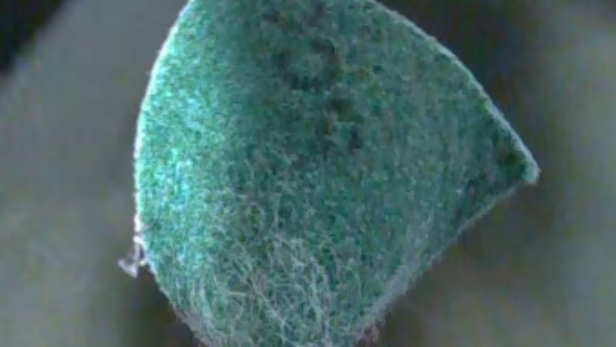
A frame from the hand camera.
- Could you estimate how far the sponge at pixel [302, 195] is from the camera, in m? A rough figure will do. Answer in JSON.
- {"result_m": 0.08}
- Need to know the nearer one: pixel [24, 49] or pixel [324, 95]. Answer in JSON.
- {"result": "pixel [324, 95]"}
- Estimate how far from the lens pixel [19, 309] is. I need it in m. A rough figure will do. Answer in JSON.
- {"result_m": 0.12}
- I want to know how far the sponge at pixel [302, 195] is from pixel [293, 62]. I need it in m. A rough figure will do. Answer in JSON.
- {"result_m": 0.02}
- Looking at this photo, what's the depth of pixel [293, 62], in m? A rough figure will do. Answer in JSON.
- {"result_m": 0.09}
